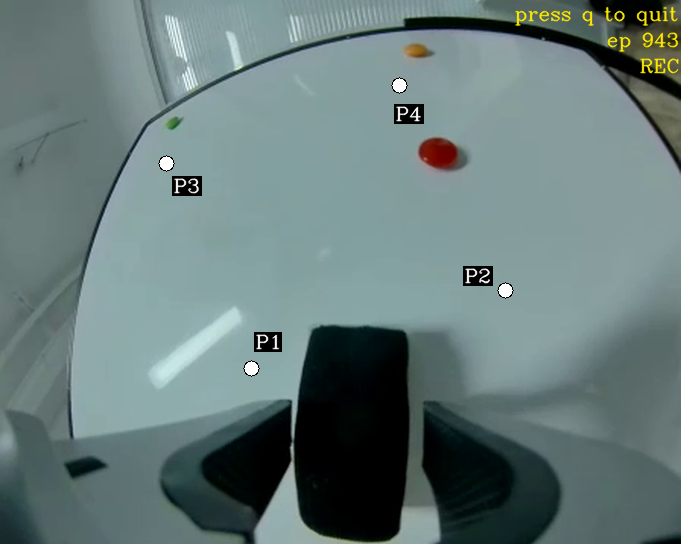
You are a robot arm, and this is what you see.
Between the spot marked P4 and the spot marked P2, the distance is 21.5 centimetres.
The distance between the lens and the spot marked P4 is 19.1 centimetres.
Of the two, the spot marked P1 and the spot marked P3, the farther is the spot marked P3.
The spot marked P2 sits 11.5 centimetres from the camera.
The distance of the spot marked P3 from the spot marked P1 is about 32.3 centimetres.
